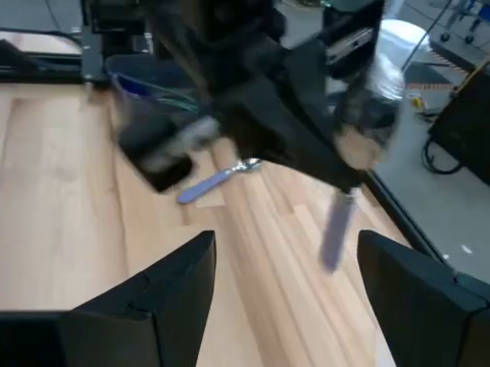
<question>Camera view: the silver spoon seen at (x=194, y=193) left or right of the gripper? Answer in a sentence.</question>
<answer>With the gripper as reference, the silver spoon seen at (x=194, y=193) sits to the left.</answer>
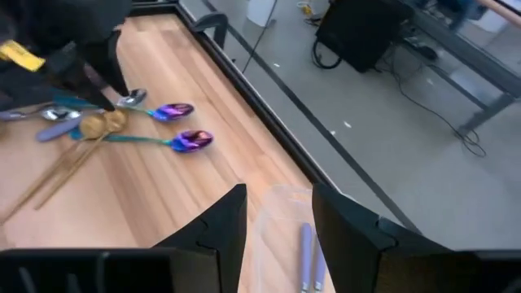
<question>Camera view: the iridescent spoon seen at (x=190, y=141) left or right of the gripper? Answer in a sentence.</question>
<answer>With the gripper as reference, the iridescent spoon seen at (x=190, y=141) sits to the left.</answer>
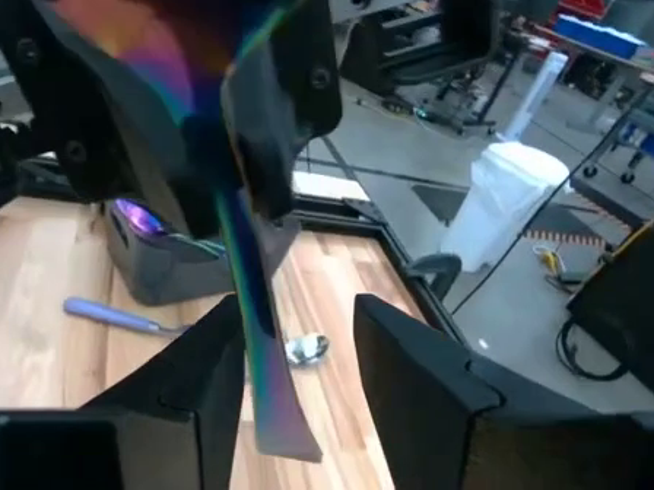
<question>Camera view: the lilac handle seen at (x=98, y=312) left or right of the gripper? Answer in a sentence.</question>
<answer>With the gripper as reference, the lilac handle seen at (x=98, y=312) sits to the left.</answer>
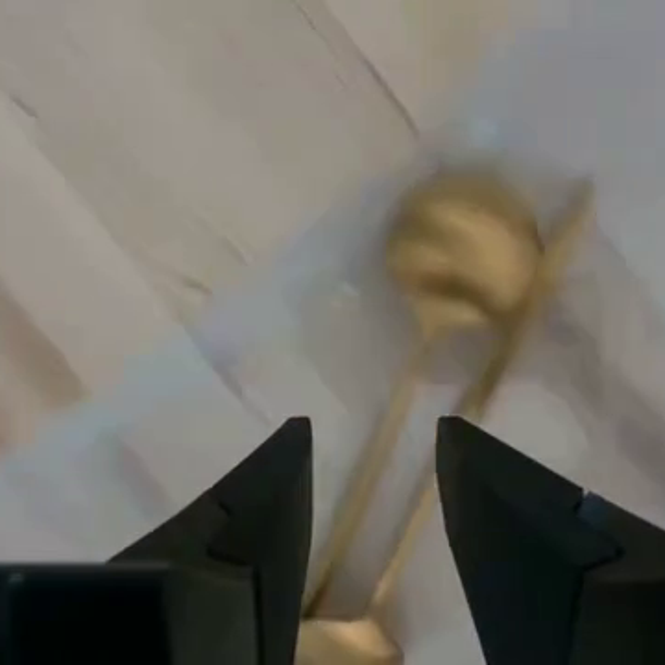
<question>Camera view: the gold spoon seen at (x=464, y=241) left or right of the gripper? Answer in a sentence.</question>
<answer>With the gripper as reference, the gold spoon seen at (x=464, y=241) sits to the right.</answer>
